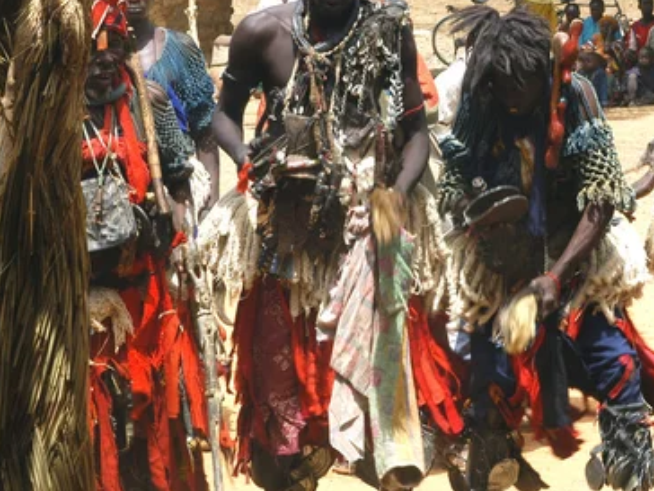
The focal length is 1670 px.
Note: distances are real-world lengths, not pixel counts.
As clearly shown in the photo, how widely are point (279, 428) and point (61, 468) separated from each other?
2.10m

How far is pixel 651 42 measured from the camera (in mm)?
20073

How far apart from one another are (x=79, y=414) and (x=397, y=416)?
1990 millimetres

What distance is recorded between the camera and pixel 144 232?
5929mm

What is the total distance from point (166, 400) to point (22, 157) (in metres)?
2.22

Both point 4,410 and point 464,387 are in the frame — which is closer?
point 4,410

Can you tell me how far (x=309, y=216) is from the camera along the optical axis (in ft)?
19.8

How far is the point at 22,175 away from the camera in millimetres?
4091

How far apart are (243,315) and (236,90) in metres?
0.85

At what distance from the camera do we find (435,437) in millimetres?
6298

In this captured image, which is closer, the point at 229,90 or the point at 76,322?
the point at 76,322

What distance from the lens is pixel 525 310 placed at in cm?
594

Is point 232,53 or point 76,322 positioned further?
point 232,53

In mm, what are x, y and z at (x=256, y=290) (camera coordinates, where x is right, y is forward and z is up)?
(-264, 6230, -167)

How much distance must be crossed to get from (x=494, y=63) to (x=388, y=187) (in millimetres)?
588

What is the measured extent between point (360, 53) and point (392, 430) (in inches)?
53.8

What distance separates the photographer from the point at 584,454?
25.4 feet

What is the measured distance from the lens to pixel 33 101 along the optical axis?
4063 mm

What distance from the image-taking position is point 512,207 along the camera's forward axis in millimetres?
5928

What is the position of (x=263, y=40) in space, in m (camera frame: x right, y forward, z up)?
(-0.24, 6.22, 0.76)

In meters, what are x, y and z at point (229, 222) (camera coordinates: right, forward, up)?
(-0.37, 6.29, 0.09)
